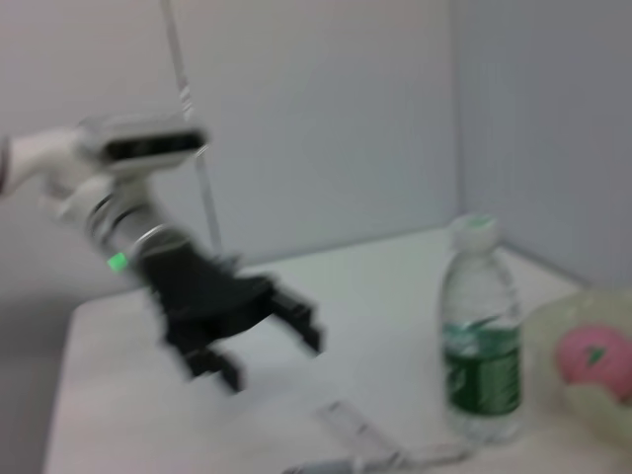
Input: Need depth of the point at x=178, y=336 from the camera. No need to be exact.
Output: 446 mm.
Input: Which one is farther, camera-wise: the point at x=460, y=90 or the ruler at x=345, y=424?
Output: The point at x=460, y=90.
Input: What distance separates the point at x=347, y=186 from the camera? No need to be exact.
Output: 909 mm.
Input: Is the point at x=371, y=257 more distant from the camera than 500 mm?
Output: Yep.
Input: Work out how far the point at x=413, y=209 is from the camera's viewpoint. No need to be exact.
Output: 954 mm.
